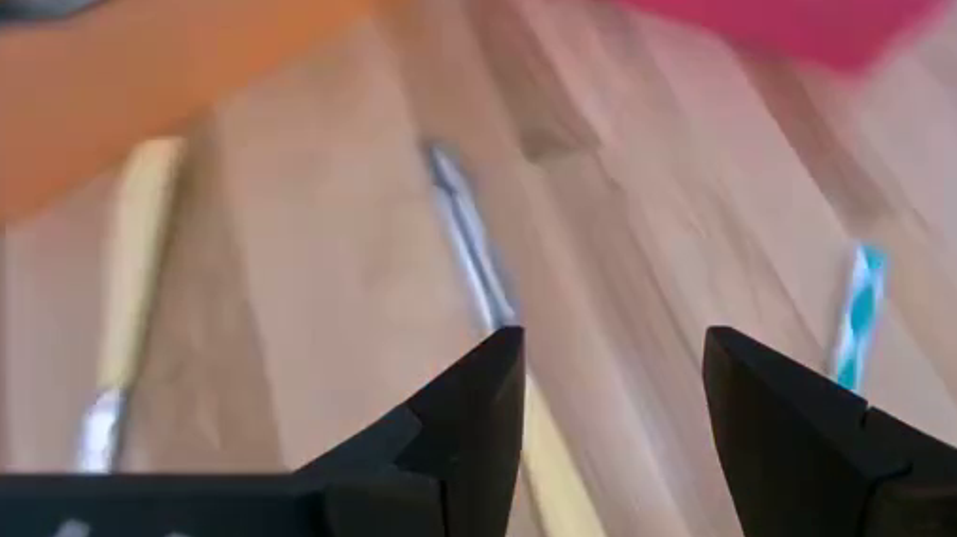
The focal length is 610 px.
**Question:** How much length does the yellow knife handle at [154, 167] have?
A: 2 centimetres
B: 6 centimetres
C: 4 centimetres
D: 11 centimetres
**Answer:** D

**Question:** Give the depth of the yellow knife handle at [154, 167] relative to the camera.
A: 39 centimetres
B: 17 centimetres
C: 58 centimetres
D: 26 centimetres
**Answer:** D

